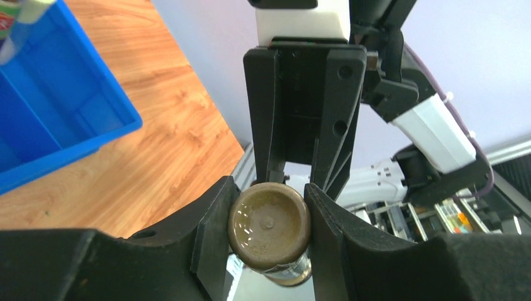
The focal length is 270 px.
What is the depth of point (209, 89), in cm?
74.3
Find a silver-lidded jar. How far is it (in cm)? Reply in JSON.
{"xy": [270, 212], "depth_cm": 12.0}
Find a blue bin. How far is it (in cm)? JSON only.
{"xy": [67, 109], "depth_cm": 32.7}
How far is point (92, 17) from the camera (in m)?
0.44
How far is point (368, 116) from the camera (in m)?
0.70
